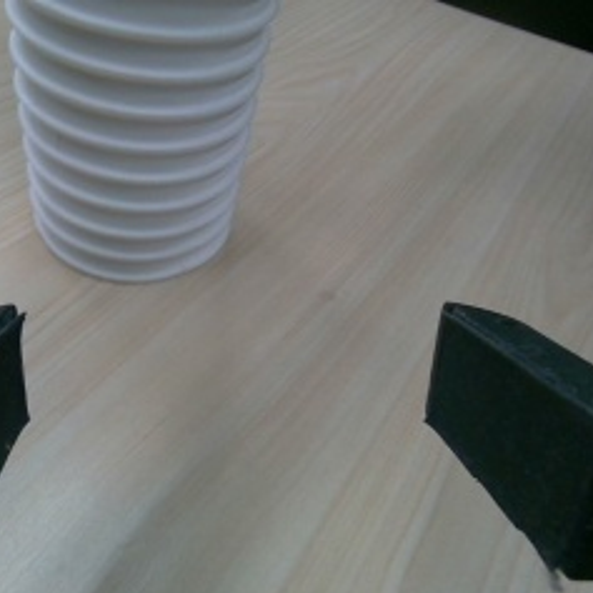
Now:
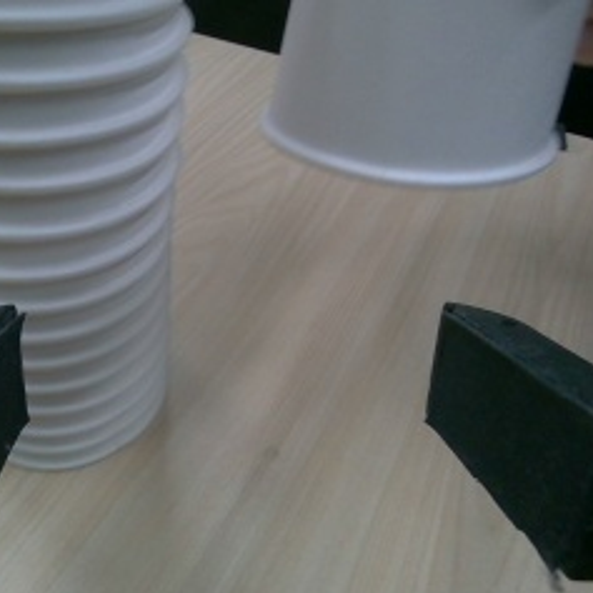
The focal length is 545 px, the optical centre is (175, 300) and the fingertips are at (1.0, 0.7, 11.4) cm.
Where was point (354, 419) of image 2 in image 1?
[407, 280]
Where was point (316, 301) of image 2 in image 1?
[378, 181]
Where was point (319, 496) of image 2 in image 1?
[370, 334]
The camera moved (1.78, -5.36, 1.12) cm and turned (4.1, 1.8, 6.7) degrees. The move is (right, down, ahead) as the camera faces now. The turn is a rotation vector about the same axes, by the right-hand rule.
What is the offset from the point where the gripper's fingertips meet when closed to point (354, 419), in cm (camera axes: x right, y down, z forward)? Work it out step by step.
Same point in image 1: (407, 280)
Lens distortion: small
Corrected for the turn = (407, 280) rotated by (-4.1, -1.8, -6.7) degrees = (385, 293)
Shift in y = 293 − 419 = -126 px
Pixels from centre = 293 − 300 = -7 px
Depth = (focal length × move down − pixels from centre × move ahead) ÷ shift = (545 × (-5.36) − (-7) × 1.12) ÷ (-126) = (-2921.2 − (-7.84)) ÷ (-126) = -2913.36 ÷ (-126) = 23.1 cm
Right of the camera = (x − centre x) × depth ÷ focal length = (354 − 175) × 23.1 ÷ 545 = 7.6 cm
Down from the camera = (y − centre y) × depth ÷ focal length = (419 − 300) × 23.1 ÷ 545 = 5.0 cm
Offset = (right, down, depth) − fingertips = (7.6, 5.0, 23.1) − (1.0, 0.7, 11.4) = (6.6, 4.3, 11.7) cm
Between the fingers? no
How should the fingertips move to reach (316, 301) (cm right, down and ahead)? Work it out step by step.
Same point in image 1: (378, 181)
Lens distortion: small
Corrected for the turn = (378, 181) rotated by (-4.1, -1.8, -6.7) degrees = (343, 201)
Shift in y = 201 − 301 = -100 px
Pixels from centre = 201 − 300 = -99 px
Depth = (focal length × move down − pixels from centre × move ahead) ÷ shift = (545 × (-5.36) − (-99) × 1.12) ÷ (-100) = (-2921.2 − (-110.88)) ÷ (-100) = -2810.32 ÷ (-100) = 28.1 cm
Right of the camera = (x − centre x) × depth ÷ focal length = (316 − 175) × 28.1 ÷ 545 = 7.3 cm
Down from the camera = (y − centre y) × depth ÷ focal length = (301 − 300) × 28.1 ÷ 545 = 0.1 cm
Offset = (right, down, depth) − fingertips = (7.3, 0.1, 28.1) − (1.0, 0.7, 11.4) = (6.3, -0.6, 16.7) cm
Between the fingers? no
